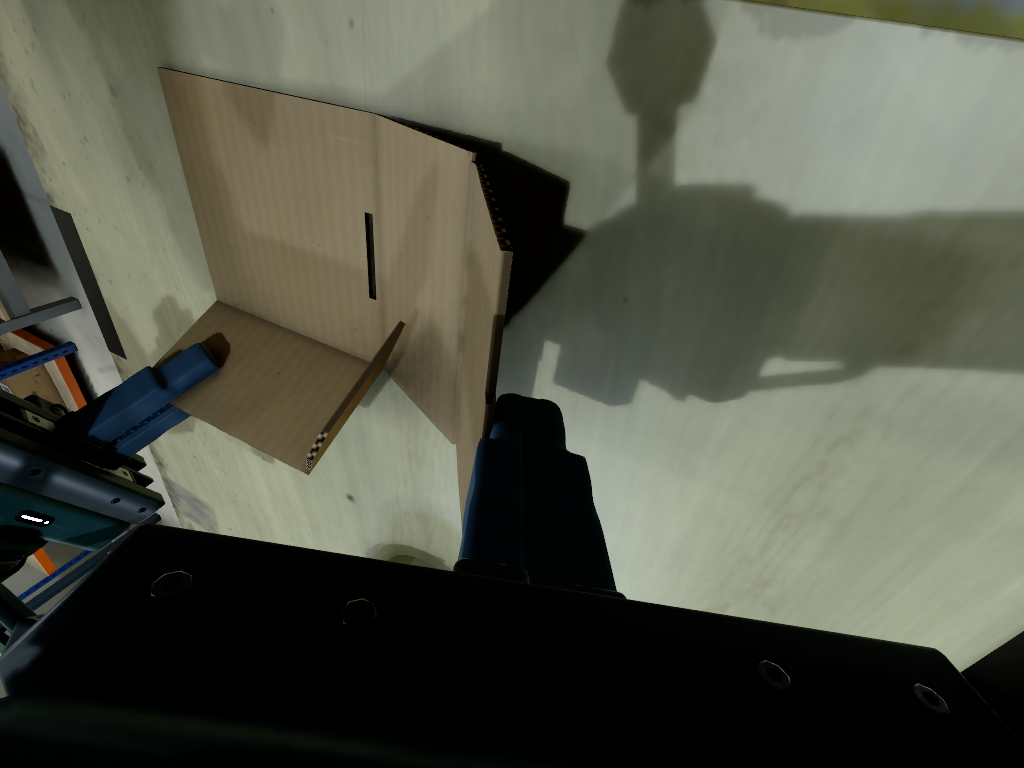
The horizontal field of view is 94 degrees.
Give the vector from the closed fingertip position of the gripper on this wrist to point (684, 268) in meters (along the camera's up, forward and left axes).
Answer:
(0.058, 0.037, -0.065)

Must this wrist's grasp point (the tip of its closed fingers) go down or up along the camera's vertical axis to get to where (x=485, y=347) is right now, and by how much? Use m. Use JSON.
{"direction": "up", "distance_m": 0.022}

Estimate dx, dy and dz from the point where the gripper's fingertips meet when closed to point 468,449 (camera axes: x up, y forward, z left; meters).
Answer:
(-0.010, 0.017, 0.019)

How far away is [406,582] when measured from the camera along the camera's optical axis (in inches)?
2.37

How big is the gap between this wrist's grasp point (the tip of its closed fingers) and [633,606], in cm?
9.1

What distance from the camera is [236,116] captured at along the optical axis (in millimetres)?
240

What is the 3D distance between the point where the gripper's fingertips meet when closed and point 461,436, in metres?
0.053

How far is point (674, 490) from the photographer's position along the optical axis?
244 millimetres

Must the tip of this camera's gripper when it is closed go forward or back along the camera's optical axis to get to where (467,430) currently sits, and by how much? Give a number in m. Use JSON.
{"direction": "forward", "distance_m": 0.021}

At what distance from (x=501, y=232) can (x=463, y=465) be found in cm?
10.1

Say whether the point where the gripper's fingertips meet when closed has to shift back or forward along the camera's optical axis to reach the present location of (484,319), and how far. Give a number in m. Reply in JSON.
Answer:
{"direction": "back", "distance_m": 0.022}

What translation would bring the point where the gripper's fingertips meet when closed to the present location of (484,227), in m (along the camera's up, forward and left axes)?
(0.056, -0.020, 0.011)

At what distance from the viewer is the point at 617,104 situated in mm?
172

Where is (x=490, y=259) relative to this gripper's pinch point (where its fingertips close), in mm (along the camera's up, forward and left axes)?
(44, -32, 9)

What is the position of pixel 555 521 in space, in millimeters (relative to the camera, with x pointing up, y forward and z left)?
(-27, 95, -9)

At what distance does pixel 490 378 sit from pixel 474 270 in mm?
48

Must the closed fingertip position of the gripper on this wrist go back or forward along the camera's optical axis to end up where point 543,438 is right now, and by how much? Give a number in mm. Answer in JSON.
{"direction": "back", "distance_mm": 26}

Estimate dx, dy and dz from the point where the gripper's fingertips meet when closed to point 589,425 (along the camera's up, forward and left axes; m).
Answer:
(-0.009, 0.095, -0.036)

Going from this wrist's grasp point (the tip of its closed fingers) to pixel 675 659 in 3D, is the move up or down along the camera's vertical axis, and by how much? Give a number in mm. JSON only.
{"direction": "down", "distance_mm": 21}

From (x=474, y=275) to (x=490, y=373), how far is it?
46 millimetres
